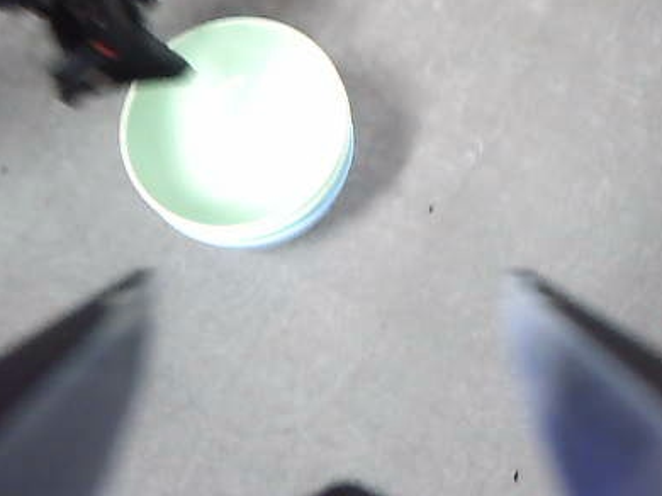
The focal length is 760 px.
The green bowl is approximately 14 centimetres in width.
